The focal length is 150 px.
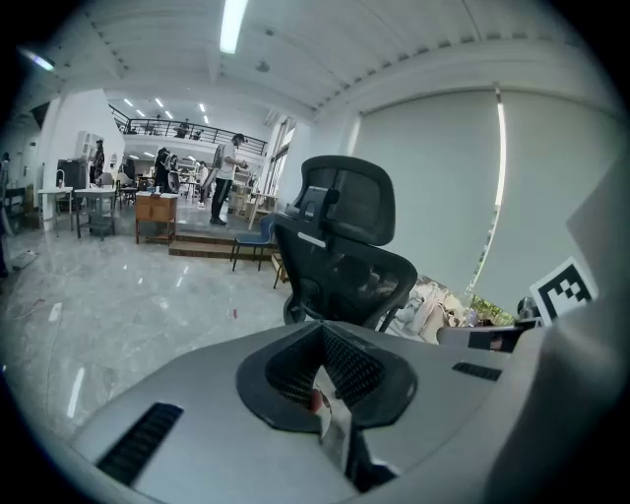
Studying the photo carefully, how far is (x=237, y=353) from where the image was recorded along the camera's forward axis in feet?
0.20

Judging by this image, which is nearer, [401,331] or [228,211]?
[401,331]

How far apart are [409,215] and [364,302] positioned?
1091 millimetres

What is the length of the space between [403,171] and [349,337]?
5.359 feet

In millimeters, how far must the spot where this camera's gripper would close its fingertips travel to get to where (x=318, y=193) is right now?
284

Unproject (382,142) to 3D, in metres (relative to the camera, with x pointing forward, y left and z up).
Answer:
(1.431, -0.746, 1.270)

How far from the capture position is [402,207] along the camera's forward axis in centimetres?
125.0

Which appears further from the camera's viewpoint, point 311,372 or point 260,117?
point 260,117

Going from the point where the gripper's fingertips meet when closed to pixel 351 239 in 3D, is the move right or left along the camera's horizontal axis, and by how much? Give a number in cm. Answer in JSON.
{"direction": "right", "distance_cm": 7.1}

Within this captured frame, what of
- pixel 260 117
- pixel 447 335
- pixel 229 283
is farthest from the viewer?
pixel 260 117

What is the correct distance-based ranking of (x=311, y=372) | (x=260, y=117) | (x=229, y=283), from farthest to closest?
1. (x=260, y=117)
2. (x=229, y=283)
3. (x=311, y=372)

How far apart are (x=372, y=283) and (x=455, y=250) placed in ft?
3.18

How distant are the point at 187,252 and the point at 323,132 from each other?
110.96 inches

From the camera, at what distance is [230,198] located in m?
3.33

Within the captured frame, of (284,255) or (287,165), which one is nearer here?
(284,255)

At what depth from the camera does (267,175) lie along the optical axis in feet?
13.66

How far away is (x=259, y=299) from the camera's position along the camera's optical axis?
55.67 inches

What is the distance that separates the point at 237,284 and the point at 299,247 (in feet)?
4.38

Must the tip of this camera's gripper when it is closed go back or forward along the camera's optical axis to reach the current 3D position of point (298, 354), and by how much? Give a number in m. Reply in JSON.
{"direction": "back", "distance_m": 0.031}

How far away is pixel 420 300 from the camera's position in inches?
36.58

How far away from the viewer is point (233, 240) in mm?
2210

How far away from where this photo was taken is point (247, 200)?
3.21 metres

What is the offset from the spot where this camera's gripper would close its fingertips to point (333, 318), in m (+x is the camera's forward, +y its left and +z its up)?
(0.486, -0.055, -0.234)

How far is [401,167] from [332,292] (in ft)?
4.68

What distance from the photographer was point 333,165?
32.9 centimetres

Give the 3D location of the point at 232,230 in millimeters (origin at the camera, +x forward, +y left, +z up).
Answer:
(2466, 1547, 363)

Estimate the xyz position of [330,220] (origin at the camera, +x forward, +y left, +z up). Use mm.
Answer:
(351, -28, 72)
